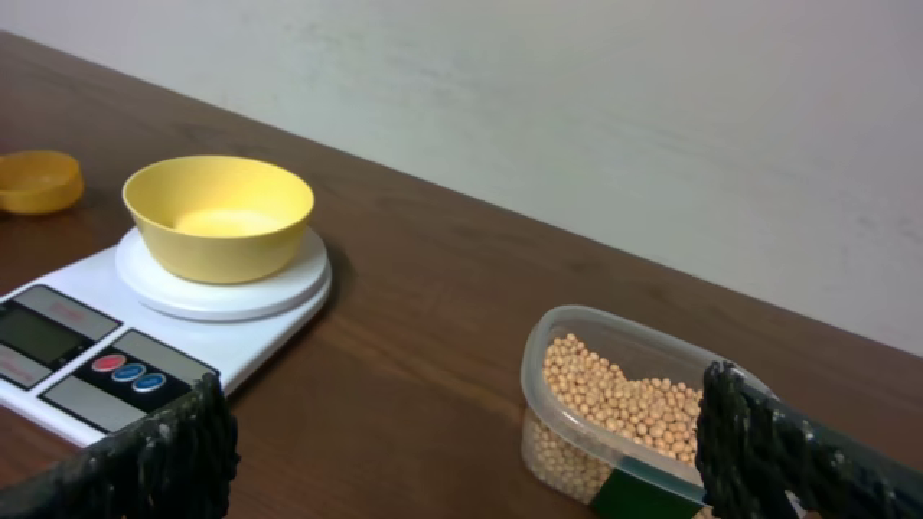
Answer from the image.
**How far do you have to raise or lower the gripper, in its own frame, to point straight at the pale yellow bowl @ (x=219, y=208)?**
Down: 1.7 in.

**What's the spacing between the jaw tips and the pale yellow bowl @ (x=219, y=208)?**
12.8 in.

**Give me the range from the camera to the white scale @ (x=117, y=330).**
11.0 in.

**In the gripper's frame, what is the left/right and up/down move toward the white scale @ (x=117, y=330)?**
Left: 8.1 in, down: 3.4 in.

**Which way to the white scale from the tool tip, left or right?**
Left.

